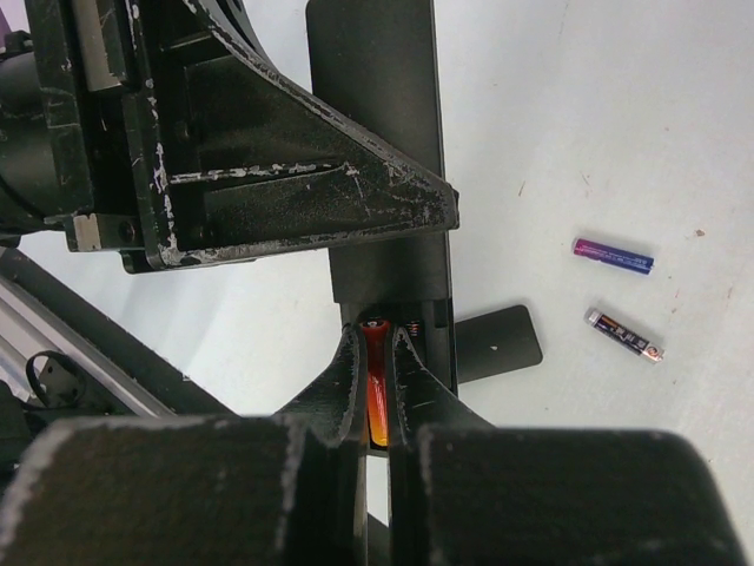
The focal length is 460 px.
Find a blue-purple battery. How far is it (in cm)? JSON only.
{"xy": [593, 250], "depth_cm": 27.2}
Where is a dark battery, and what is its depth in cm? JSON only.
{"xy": [597, 318], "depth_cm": 26.6}
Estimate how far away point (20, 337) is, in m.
0.44
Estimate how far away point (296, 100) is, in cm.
12.8
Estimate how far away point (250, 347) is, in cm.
35.5
